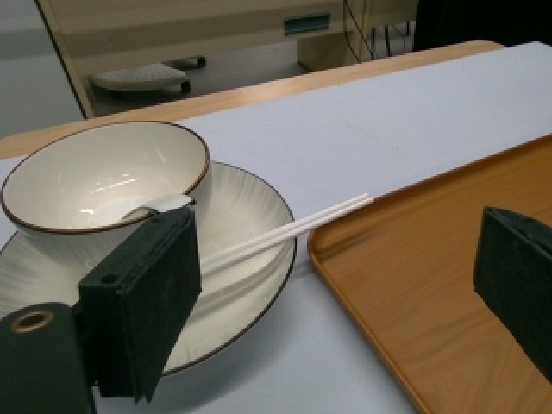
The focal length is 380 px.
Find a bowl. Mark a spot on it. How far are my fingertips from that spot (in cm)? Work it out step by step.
Where the fingertips would meet: at (330, 232), depth ≈ 11.4 cm
Bowl: at (121, 164), depth ≈ 25.9 cm
Ahead = object depth − fingertip depth = 25.9 − 11.4 = 14.5 cm
Right of the fingertips ≈ -13.3 cm
Down from the fingertips ≈ -3.7 cm
Straight-line distance = √(ahead² + right² + down²) = √(14.5² + (-13.3)² + (-3.7)²) = 20.0 cm
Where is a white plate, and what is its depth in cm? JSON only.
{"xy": [30, 280], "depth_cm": 22.5}
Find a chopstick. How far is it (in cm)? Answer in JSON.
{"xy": [230, 256], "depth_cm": 23.7}
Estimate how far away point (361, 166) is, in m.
0.347
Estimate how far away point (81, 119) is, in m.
1.232
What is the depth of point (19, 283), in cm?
21.9
